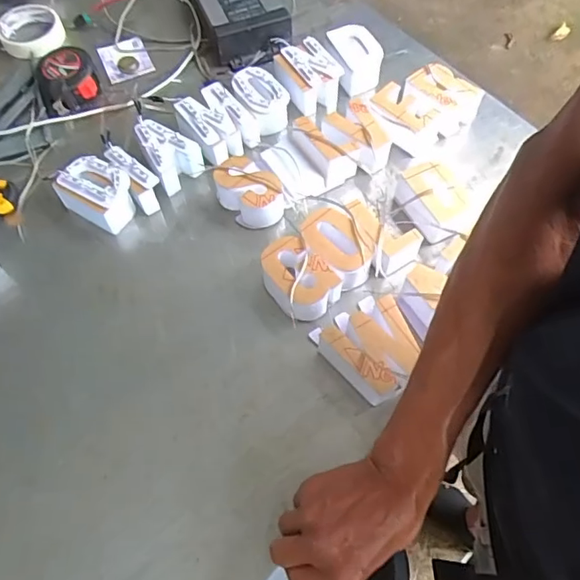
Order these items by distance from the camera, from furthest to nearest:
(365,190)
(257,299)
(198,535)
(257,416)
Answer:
(365,190) > (257,299) > (257,416) > (198,535)

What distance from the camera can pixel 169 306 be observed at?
59.1 centimetres

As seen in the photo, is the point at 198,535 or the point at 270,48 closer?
the point at 198,535

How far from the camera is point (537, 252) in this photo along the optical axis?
13.95 inches

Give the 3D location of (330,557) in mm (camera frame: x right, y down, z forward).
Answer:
(29, 192, 380)

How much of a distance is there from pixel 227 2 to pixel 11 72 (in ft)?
1.072

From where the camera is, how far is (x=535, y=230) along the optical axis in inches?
13.79

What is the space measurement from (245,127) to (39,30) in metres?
0.405

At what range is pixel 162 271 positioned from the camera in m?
0.614

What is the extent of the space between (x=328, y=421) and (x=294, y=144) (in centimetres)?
34.0

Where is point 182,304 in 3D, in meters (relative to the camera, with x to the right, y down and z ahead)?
(-0.120, 0.017, 0.594)

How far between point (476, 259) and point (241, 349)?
0.930 feet

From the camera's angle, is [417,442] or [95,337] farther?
[95,337]

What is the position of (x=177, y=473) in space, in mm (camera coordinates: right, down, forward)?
(-109, 177, 512)

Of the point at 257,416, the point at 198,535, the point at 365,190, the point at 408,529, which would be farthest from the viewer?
the point at 365,190

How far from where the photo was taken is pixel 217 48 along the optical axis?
0.768 meters

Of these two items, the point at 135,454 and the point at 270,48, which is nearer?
the point at 135,454

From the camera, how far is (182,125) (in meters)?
0.657

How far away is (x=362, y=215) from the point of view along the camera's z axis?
0.589 meters

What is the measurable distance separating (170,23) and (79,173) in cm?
32.8

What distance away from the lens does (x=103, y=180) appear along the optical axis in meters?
0.618

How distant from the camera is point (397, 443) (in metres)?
0.400

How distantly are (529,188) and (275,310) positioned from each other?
0.314 metres
